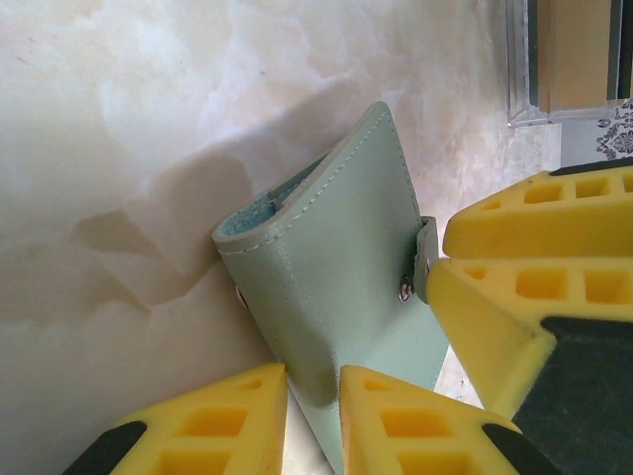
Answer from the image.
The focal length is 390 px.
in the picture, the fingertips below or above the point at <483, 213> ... Below.
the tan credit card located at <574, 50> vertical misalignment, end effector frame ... Up by 7.3 centimeters.
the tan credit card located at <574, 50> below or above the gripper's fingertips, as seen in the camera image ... Above.
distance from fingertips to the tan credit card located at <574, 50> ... 28.2 centimeters.
